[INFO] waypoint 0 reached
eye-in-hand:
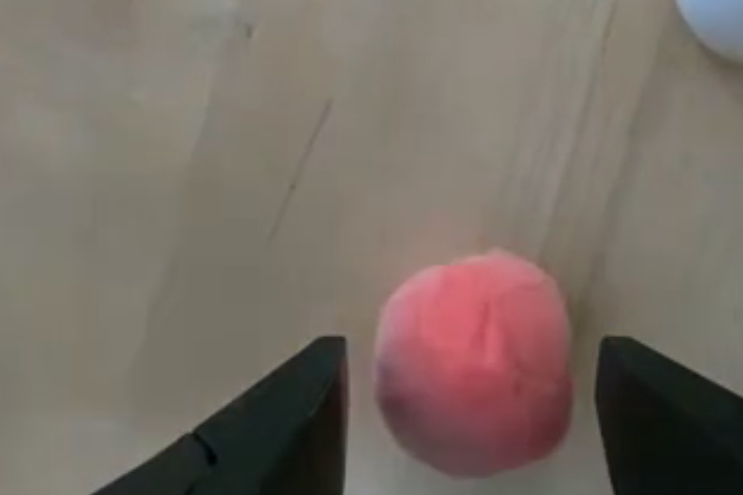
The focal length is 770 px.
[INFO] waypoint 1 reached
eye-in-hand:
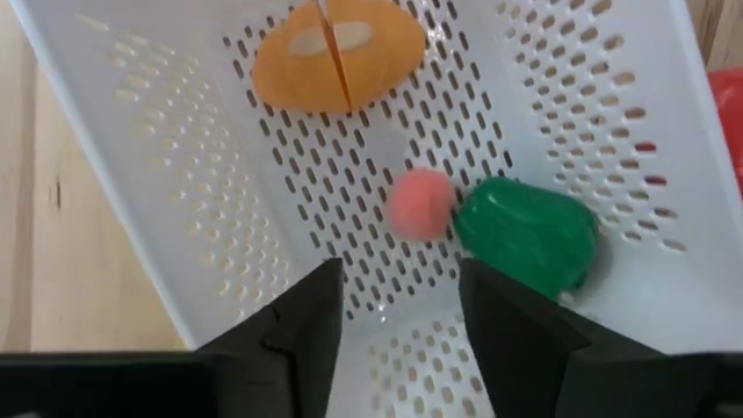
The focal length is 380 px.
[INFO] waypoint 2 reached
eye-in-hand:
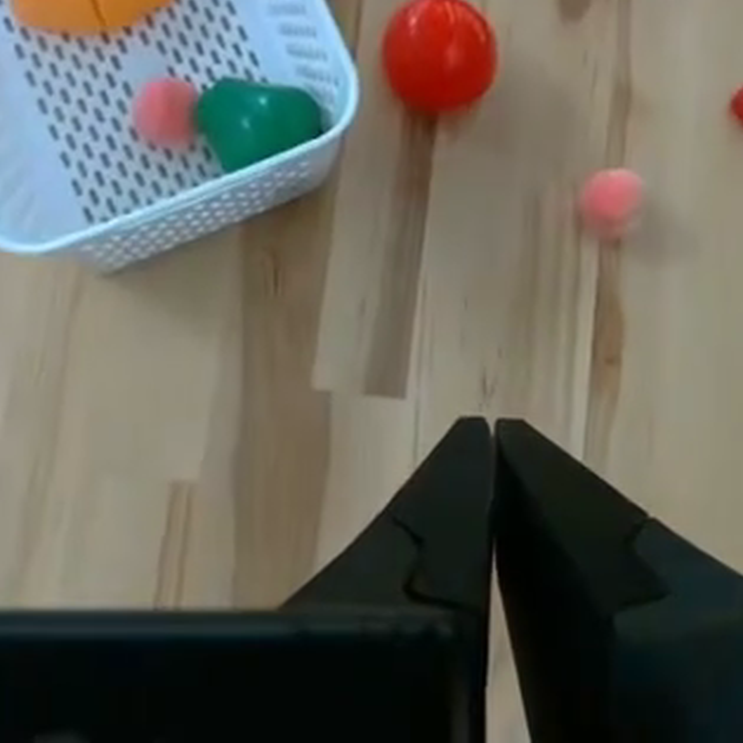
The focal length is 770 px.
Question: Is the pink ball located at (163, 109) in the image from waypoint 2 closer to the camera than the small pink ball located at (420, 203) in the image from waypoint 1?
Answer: No

